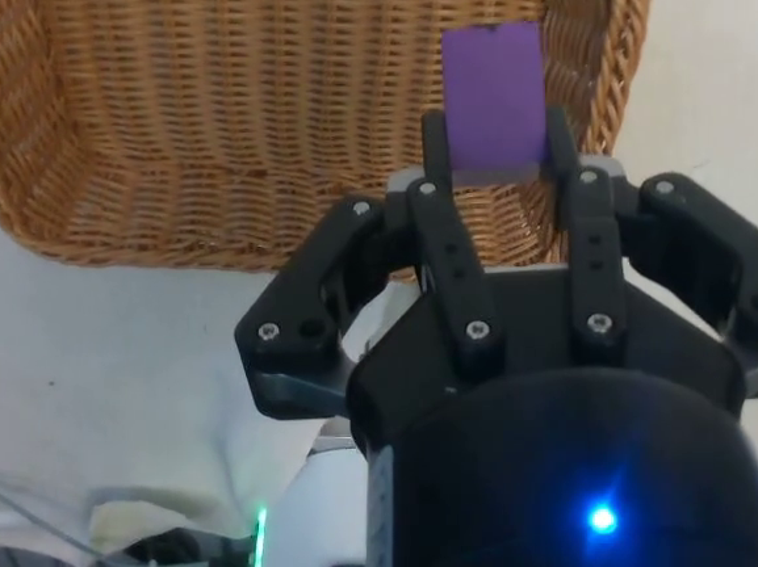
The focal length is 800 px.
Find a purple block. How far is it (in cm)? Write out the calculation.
Pixel: (495, 101)
Opposite edges: (446, 104), (544, 99)
Size in the image = sqrt((544 - 446)^2 + (104 - 99)^2) = 98 px
True size: about 2.5 cm
Depth = focal length * true size / size in the image = 800 * 2.5 / 98 = 20.4 cm
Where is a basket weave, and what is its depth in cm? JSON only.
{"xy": [174, 97], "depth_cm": 40.4}
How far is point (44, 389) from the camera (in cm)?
57.8
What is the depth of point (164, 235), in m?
0.42
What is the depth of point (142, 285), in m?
0.51
